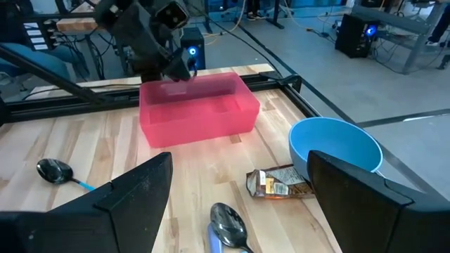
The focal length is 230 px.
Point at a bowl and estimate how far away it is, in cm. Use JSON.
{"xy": [328, 135], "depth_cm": 45.0}
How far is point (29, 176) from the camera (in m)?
0.418
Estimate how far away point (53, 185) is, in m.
0.402
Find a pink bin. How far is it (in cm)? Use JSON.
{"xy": [200, 109], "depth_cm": 59.5}
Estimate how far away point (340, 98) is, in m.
2.287
